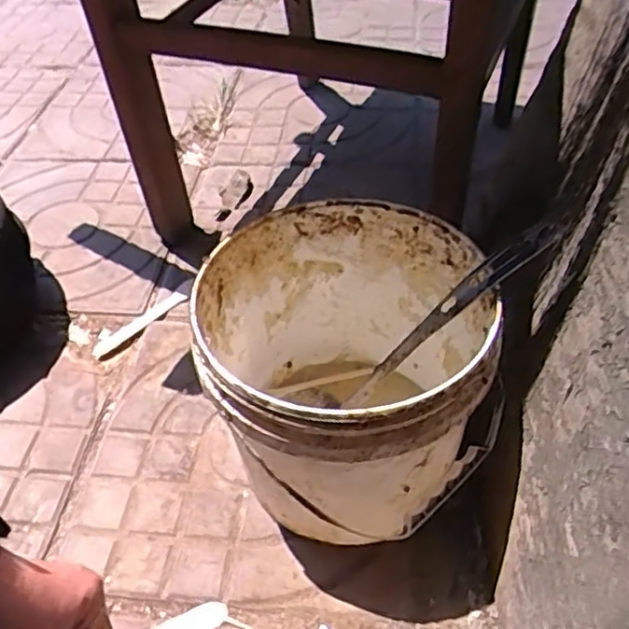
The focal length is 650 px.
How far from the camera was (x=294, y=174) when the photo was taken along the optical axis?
90.4 cm

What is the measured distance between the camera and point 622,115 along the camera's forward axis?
0.432 metres

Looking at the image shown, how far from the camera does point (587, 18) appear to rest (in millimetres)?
506

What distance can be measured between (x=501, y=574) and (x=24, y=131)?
3.238 ft

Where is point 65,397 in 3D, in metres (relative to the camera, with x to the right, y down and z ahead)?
(-0.254, 0.084, 0.662)

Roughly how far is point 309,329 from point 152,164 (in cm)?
29.2

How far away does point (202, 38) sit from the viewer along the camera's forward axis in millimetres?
581

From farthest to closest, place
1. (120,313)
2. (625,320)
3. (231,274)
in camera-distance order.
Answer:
(120,313), (231,274), (625,320)

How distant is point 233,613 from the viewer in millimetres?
508

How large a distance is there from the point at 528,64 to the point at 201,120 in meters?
0.553

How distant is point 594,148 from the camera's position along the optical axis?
45.9cm

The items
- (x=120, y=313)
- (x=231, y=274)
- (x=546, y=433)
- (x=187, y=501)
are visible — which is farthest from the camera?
(x=120, y=313)

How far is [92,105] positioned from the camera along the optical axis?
113.3cm

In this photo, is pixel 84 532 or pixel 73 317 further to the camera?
pixel 73 317

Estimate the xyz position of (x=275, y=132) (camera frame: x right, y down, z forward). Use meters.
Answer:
(-0.061, -0.285, 1.016)

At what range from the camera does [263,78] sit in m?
1.092

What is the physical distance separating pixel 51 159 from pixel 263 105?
13.56 inches

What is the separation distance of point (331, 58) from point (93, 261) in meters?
0.435

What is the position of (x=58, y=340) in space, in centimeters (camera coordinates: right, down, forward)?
(-28.9, 2.9, 73.2)

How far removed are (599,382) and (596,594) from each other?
123mm

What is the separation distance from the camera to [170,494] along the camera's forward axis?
0.579m

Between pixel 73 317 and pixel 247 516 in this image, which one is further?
pixel 73 317

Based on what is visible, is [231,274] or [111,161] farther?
[111,161]
